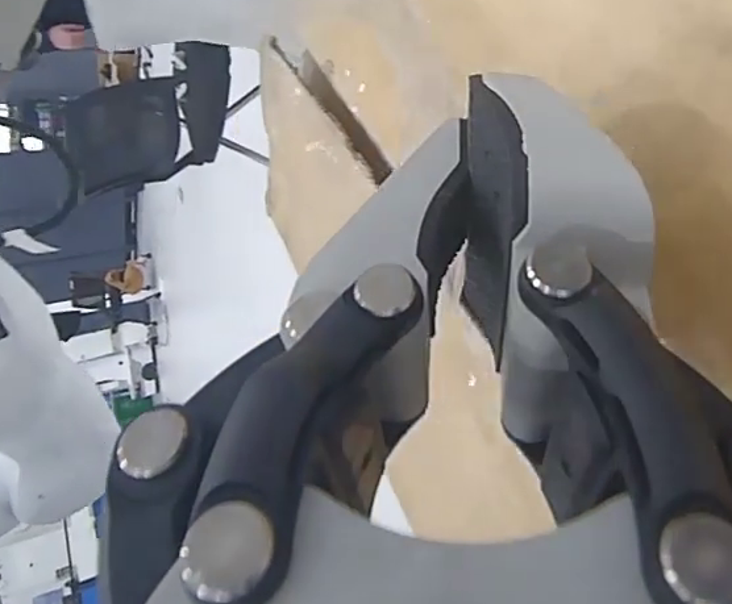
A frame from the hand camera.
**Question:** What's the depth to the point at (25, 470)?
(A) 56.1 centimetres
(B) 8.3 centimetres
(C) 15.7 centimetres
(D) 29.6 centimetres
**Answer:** (A)

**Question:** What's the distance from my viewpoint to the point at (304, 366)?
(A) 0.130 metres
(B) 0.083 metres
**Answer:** (B)

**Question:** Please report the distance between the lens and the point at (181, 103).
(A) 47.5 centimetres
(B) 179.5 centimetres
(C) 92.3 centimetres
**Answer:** (B)

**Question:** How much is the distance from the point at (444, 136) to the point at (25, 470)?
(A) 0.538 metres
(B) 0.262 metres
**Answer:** (A)

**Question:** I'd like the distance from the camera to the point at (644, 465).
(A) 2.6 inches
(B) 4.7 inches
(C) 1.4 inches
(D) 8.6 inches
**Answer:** (A)

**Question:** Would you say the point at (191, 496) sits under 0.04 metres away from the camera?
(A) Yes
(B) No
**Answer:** (B)

